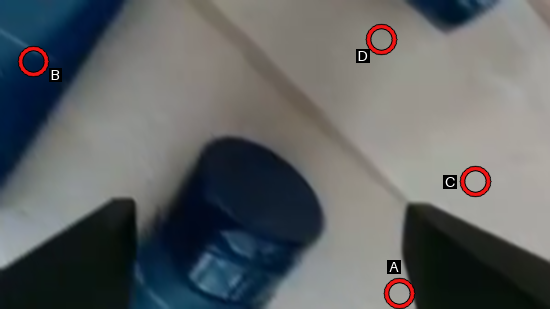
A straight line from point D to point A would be 6.2 cm long.
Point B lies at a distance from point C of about 9.5 cm.
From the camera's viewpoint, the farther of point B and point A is point A.
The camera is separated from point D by 12.2 cm.
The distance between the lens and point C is 13.5 cm.
